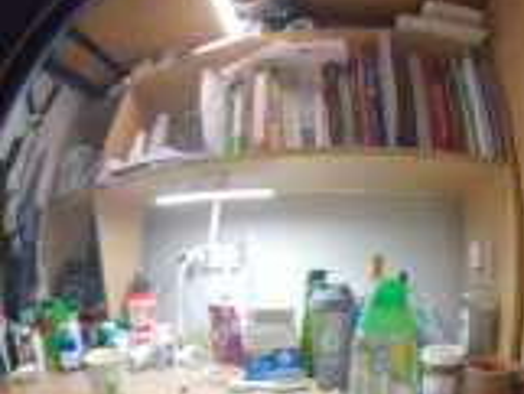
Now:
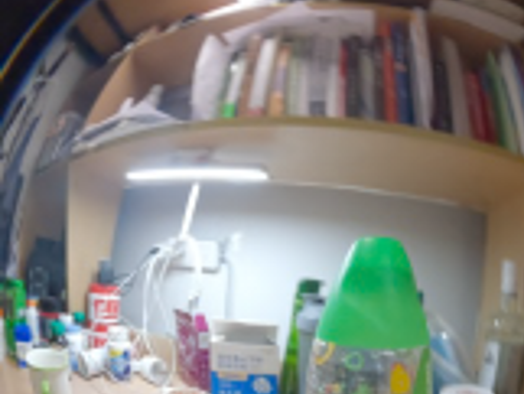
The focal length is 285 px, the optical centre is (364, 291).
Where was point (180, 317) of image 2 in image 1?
[214, 310]
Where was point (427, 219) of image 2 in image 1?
[414, 209]
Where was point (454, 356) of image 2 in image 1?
[435, 322]
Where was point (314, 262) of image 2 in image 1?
[319, 254]
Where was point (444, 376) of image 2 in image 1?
[427, 337]
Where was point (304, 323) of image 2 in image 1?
[315, 304]
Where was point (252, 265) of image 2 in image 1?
[268, 261]
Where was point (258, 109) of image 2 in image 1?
[261, 141]
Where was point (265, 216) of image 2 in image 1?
[275, 219]
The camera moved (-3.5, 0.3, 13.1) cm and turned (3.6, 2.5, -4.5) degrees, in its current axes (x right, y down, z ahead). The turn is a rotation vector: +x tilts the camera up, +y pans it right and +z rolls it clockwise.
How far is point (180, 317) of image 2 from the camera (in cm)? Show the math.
In image 1: (214, 310)
Lens distortion: too large to triangulate
Depth by eye ≈ 47.4 cm
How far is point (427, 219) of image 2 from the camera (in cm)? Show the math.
In image 1: (414, 209)
Lens distortion: small
With the camera's turn undone = (414, 209) rotated by (-3.6, -2.5, 4.5) degrees = (406, 232)
Parallax in x = 406 - 427 = -21 px
Pixels from centre = 406 - 364 = 42 px
Depth = (focal length * move right - pixels from centre * move ahead) / parallax = (285 * (-3.5) - 42 * 13.1) / (-21) = (-997.5 - 550.2) / (-21) = -1547.7 / (-21) = 73.7 cm
